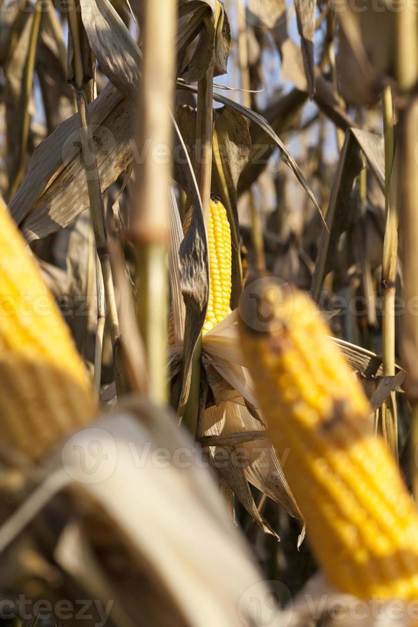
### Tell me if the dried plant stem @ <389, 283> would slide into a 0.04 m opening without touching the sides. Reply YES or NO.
YES

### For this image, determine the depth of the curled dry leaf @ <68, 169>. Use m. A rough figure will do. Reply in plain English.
The scene depth at the curled dry leaf @ <68, 169> is 1.3 m.

